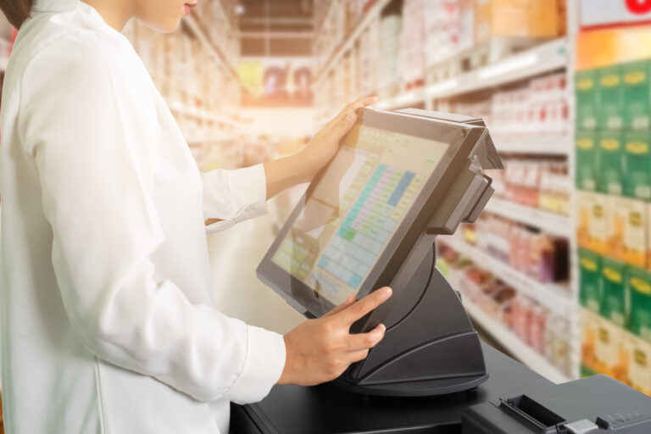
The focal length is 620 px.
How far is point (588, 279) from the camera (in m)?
2.266
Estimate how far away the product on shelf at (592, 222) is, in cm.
222.3
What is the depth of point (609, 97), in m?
2.066
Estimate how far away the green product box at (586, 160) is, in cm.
222.9
